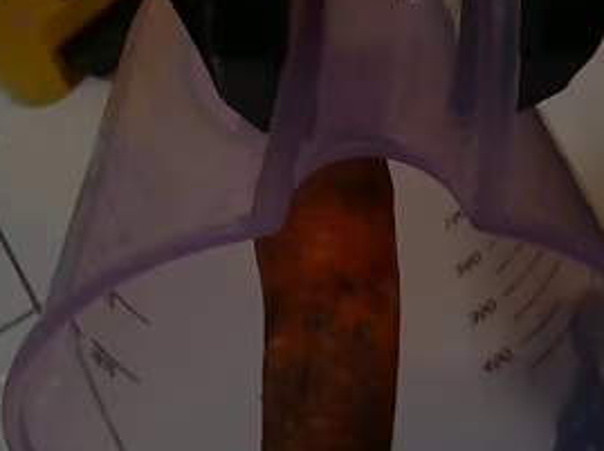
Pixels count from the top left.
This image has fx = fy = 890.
Give me the range from the camera to the carrot at [328, 429]. No need to be exact. Spell it out. Answer: one hundred seven millimetres
Give me the range from the camera to the surface at [328, 63]. No need to be exact. Spell it out. Answer: eighty-six millimetres
Give me the range from the camera to the surface at [12, 117]. No need to be exact. Spell it out. Answer: six hundred sixty millimetres
Give me the range from the camera to the surface at [266, 117]. No need to be exact. Spell it out. Answer: ninety-one millimetres
Give me the range from the camera to the surface at [21, 28]. No need to be exact. Spell it out. Answer: five hundred sixty-two millimetres
Give me the range from the camera to the surface at [385, 373]. No need to be exact. Spell it out. Answer: one hundred ten millimetres
Not the pixel distance, the real one: how far is the surface at [328, 63] from the surface at [385, 373]? No need to be exact. Spell it out. Answer: forty-two millimetres
